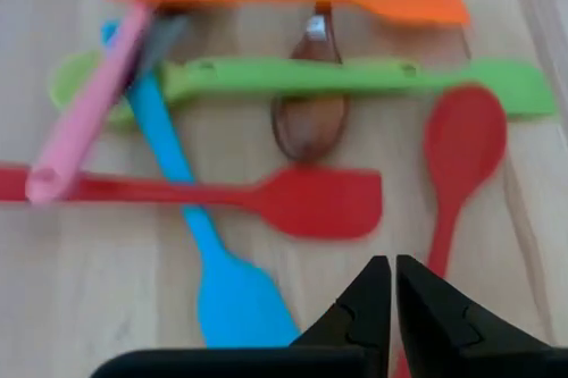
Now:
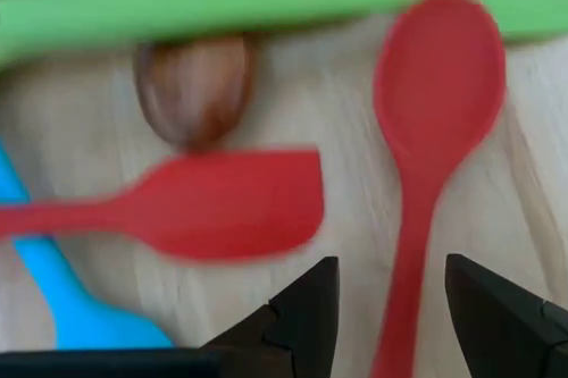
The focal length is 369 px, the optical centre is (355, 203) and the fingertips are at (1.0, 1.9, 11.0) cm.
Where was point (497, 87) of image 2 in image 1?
[500, 146]
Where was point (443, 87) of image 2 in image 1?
[468, 143]
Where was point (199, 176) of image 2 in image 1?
[305, 181]
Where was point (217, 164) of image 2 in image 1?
[316, 174]
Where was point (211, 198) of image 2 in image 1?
[311, 196]
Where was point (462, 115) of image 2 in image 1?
[479, 161]
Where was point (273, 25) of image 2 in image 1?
[361, 93]
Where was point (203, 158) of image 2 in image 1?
[307, 170]
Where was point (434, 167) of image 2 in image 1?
[460, 191]
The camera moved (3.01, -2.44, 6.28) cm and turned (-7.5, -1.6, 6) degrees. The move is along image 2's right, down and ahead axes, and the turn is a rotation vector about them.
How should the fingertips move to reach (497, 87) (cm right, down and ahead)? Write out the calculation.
In image 1: (500, 146)
Lens distortion: small, but the shift is too small to rely on once the turn is undone
Depth by eye ≈ 12.1 cm
Right of the camera = (x - centre x) * depth / focal length = (497 - 355) * 12.1 / 369 = 4.7 cm
Down from the camera = (y - centre y) * depth / focal length = (87 - 203) * 12.1 / 369 = -3.8 cm
Offset = (right, down, depth) - fingertips = (4.7, -3.8, 12.1) - (1.0, 1.9, 11.0) = (3.7, -5.7, 1.1) cm
Between the fingers? no
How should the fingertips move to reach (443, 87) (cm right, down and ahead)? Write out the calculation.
In image 1: (468, 143)
Lens distortion: small
Without the rotation = (468, 143) rotated by (7.5, 1.6, -6) degrees = (474, 79)
Parallax in x = 474 - 443 = 31 px
Pixels from centre = 474 - 355 = 119 px
Depth = (focal length * move right - pixels from centre * move ahead) / parallax = (369 * 3.01 - 119 * 6.28) / 31 = (1110.69 - 747.32) / 31 = 363.37 / 31 = 11.7 cm
Right of the camera = (x - centre x) * depth / focal length = (443 - 355) * 11.7 / 369 = 2.8 cm
Down from the camera = (y - centre y) * depth / focal length = (87 - 203) * 11.7 / 369 = -3.7 cm
Offset = (right, down, depth) - fingertips = (2.8, -3.7, 11.7) - (1.0, 1.9, 11.0) = (1.8, -5.6, 0.7) cm
Between the fingers? no
